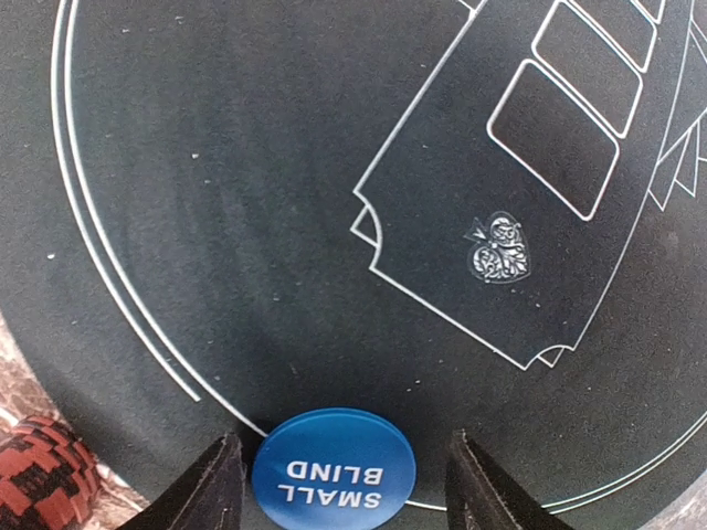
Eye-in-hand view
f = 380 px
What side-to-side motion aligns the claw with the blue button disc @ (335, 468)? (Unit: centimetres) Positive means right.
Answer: -0.3
